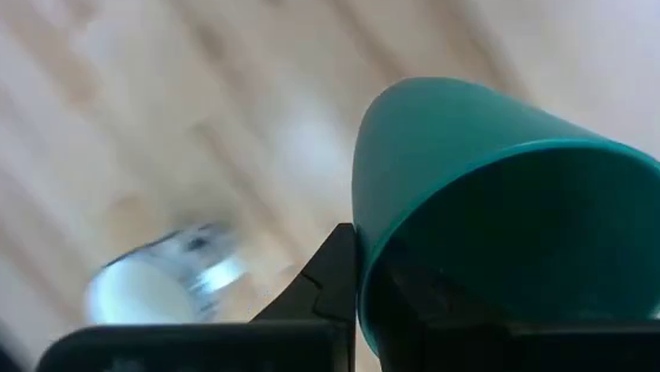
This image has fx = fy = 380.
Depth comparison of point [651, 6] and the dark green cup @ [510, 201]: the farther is point [651, 6].
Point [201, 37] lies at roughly 327 millimetres from the camera.
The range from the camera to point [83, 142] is 361 millimetres.
